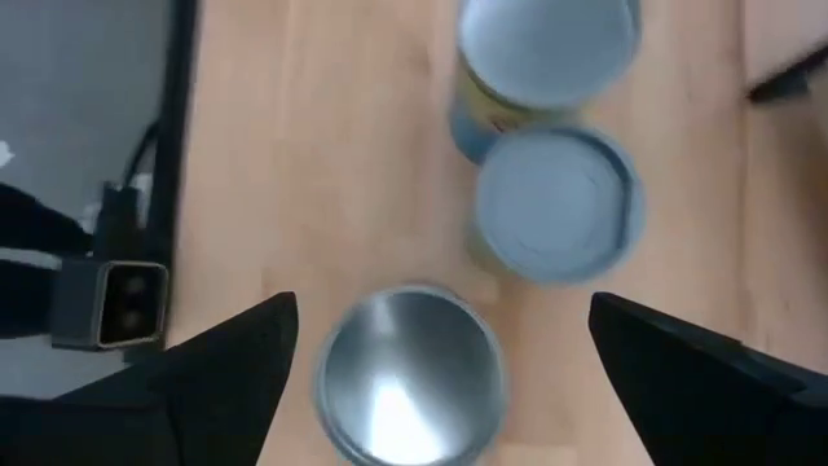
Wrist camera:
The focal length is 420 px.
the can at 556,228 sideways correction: 4.8cm right
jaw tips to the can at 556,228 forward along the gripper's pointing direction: 6.2cm
